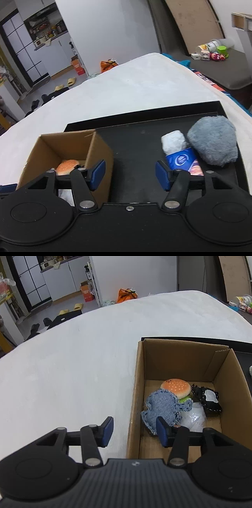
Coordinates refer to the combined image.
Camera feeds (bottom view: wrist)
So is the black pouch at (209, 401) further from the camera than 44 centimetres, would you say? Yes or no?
no
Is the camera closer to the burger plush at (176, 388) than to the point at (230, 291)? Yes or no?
yes
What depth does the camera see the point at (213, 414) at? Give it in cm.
20.4 centimetres
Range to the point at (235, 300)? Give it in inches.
19.2 inches
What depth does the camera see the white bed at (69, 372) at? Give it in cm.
33.2 centimetres
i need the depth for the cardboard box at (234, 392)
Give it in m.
0.162 metres
